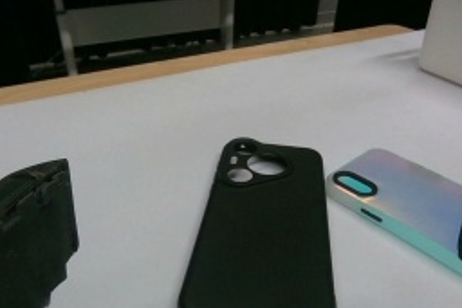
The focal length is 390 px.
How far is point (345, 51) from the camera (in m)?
0.54
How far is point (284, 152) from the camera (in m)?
0.30
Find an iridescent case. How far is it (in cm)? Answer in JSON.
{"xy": [406, 199], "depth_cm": 27.0}
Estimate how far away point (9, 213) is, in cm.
6.9
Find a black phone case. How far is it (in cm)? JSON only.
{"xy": [258, 287], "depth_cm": 19.9}
